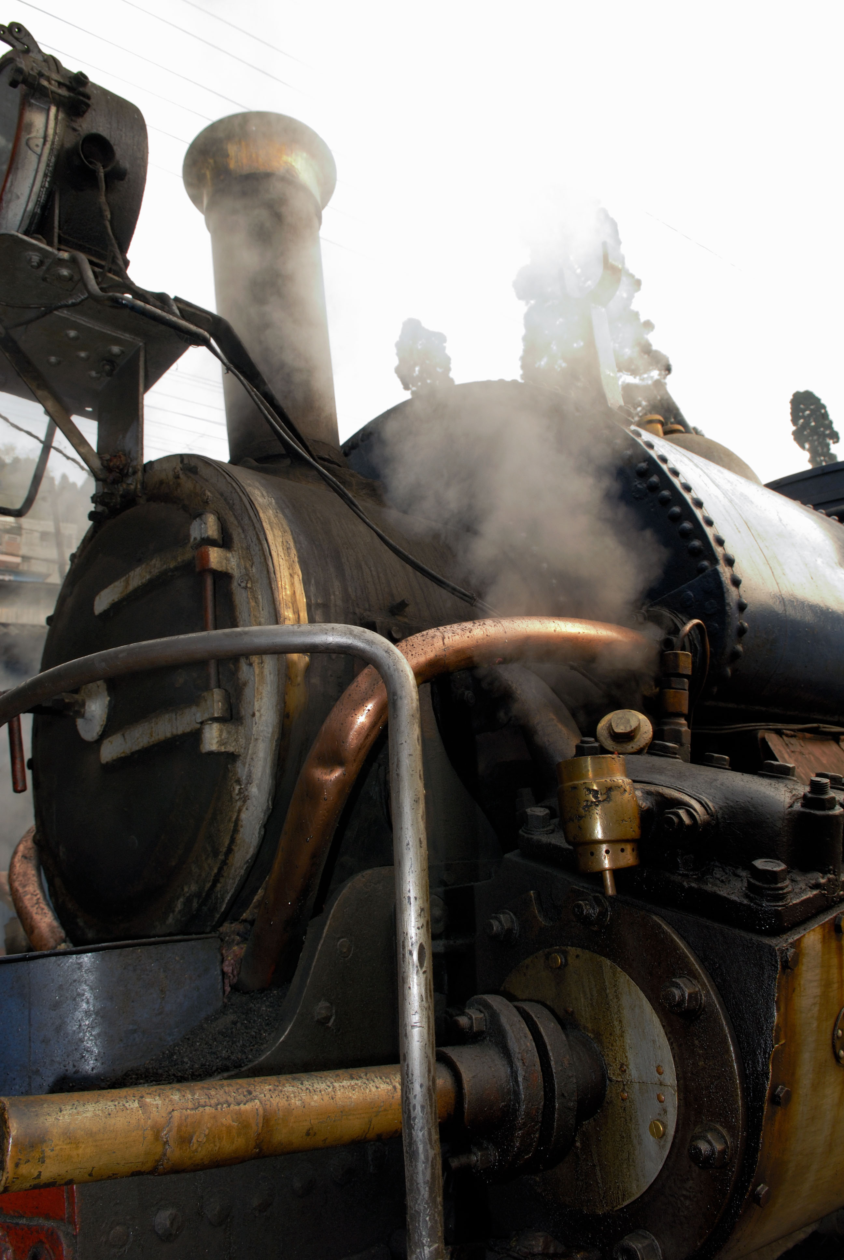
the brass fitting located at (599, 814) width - 0.3 feet
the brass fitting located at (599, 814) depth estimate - 4.0 feet
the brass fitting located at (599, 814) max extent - 0.6 feet
